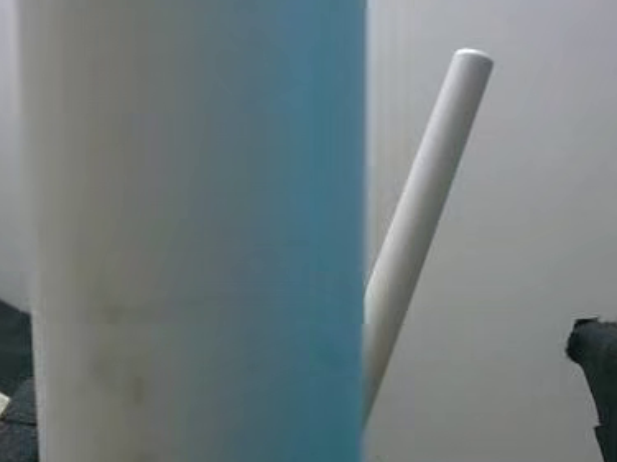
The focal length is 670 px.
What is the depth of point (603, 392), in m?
0.09
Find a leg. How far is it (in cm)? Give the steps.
Pixel: (194, 314)
Edges: (33, 297), (361, 297)
Size in the image = 361 - 33 = 328 px
True size ~ 3.1 cm
Depth = focal length * true size / size in the image = 670 * 3.1 / 328 = 6.3 cm
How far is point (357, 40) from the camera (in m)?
0.06
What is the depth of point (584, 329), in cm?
10.0
